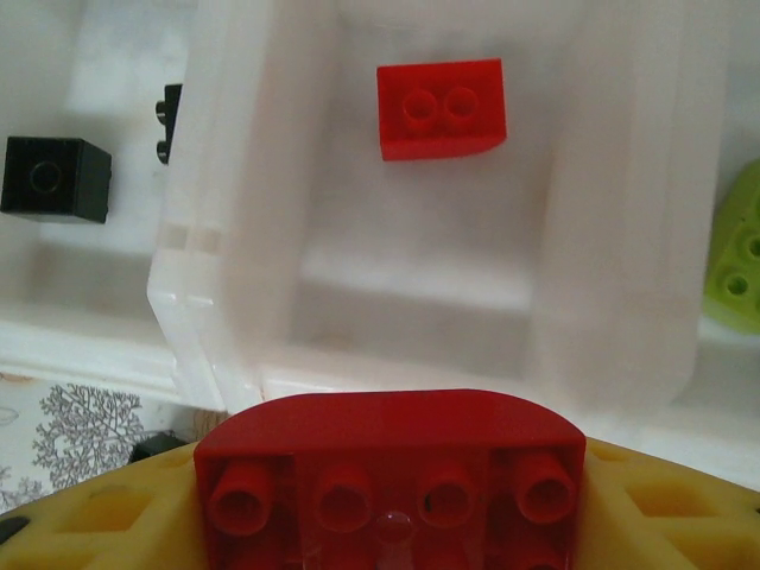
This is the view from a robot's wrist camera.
Operator: Can you estimate how wide the small red brick at pixel (442, 109) actually is in inches? Answer in JSON.
Robot: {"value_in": 1.9}
Operator: Could you check which is nearer to the camera, the black cube or the long red brick at pixel (392, 475)? Answer in JSON.
Robot: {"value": "long red brick"}
